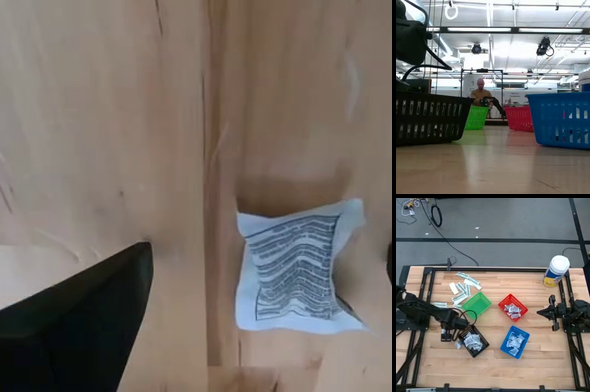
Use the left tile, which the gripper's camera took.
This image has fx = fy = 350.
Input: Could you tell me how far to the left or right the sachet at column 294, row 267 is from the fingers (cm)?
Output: Right: 0.5 cm
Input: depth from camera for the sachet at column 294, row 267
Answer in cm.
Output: 10.4 cm
